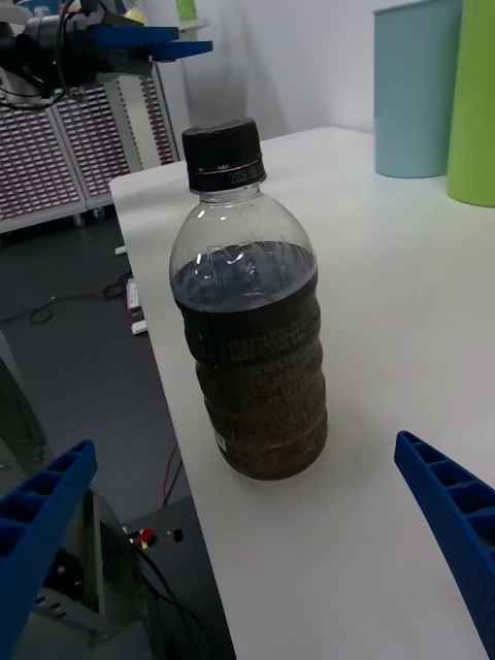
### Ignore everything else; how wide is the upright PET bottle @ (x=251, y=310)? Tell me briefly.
6.0 centimetres or so.

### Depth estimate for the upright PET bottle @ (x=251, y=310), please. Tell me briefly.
About 16.4 centimetres.

